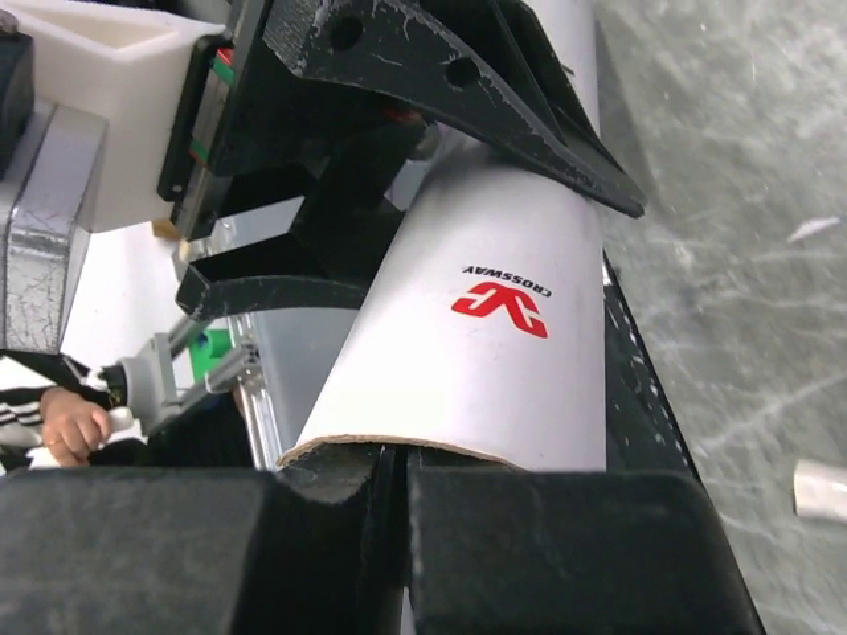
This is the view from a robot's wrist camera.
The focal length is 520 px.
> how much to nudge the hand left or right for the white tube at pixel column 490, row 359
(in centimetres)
right 1.6 cm
